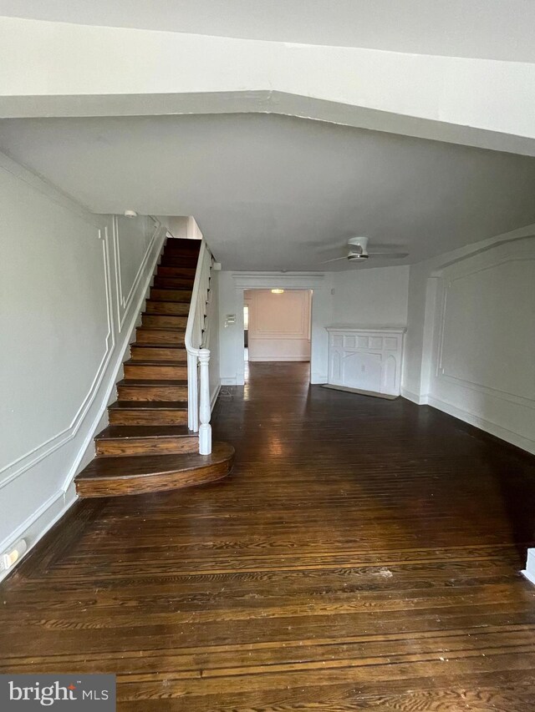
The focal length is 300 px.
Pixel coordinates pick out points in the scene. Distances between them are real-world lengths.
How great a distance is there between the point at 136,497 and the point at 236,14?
274 cm

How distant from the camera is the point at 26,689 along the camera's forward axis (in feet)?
3.69

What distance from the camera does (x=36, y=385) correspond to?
6.12ft

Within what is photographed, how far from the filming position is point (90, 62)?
3.23ft

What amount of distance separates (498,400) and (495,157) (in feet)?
9.68

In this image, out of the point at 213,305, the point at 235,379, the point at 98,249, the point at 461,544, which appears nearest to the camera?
the point at 461,544

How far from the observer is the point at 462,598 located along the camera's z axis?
4.95 feet

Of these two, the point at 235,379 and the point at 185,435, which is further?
the point at 235,379

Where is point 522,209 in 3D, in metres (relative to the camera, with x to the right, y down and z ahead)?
(2.18, -1.26, 2.57)

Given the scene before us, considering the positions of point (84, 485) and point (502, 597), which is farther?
point (84, 485)

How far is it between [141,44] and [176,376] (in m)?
2.67

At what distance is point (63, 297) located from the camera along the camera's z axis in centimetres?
213

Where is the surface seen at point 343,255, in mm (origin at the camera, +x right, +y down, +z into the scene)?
(1074, -1420, 4223)

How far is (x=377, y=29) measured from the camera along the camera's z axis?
940mm

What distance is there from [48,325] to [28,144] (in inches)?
39.7

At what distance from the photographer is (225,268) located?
550 centimetres

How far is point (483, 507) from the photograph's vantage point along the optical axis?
227cm

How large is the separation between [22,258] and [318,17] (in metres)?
1.83

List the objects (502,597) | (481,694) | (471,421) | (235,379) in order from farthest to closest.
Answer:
(235,379), (471,421), (502,597), (481,694)

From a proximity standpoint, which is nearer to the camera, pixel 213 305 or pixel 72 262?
pixel 72 262

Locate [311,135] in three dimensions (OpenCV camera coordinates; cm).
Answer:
(21, -108, 147)

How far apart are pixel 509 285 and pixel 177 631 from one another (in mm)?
4348

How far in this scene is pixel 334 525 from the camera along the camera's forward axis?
6.70 feet
